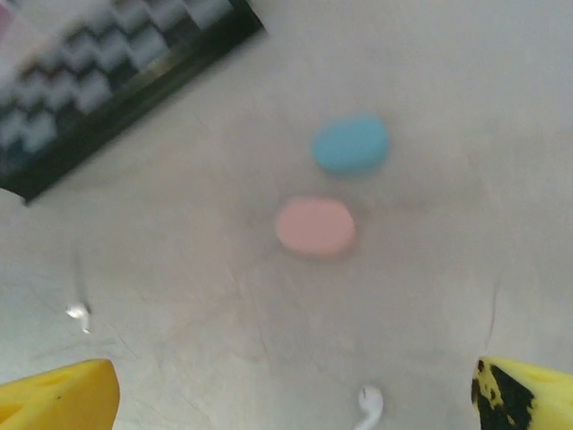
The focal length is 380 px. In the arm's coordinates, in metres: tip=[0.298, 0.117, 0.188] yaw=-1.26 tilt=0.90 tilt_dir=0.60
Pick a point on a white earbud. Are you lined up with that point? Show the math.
White earbud: pixel (371, 398)
Where the gripper would land if lowered vertically: (386, 384)
Gap right in the picture ≈ -0.011 m
Gap up in the picture ≈ -0.008 m
Picture right, in the arm's axes = (cos(yaw), sin(yaw)) = (cos(-1.26), sin(-1.26)) = (0.306, -0.952)
Picture up, in the arm's axes = (-sin(yaw), cos(yaw)) = (0.952, 0.306)
Move = gap right · picture right + gap up · picture up = -0.011 · (0.306, -0.952) + (-0.008) · (0.952, 0.306) = (-0.011, 0.008) m
Goal = tip + move = (0.298, 0.117) + (-0.011, 0.008) = (0.287, 0.125) m
Distance to move = √((-0.011)² + 0.008²) = 0.014 m
Lined up (within 0.02 m)? 0.014 < 0.02, so yes
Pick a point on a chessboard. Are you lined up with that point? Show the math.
Chessboard: pixel (133, 50)
Where the gripper would land if lowered vertically: (386, 384)
Gap right in the picture ≈ -0.232 m
Gap up in the picture ≈ 0.344 m
Picture right, in the arm's axes = (cos(yaw), sin(yaw)) = (cos(-1.26), sin(-1.26)) = (0.306, -0.952)
Picture up, in the arm's axes = (-sin(yaw), cos(yaw)) = (0.952, 0.306)
Move = gap right · picture right + gap up · picture up = -0.232 · (0.306, -0.952) + 0.344 · (0.952, 0.306) = (0.256, 0.326) m
Goal = tip + move = (0.298, 0.117) + (0.256, 0.326) = (0.554, 0.443) m
Distance to move = √(0.256² + 0.326²) = 0.415 m
Lined up (within 0.02 m)? 0.415 ≥ 0.02, so no
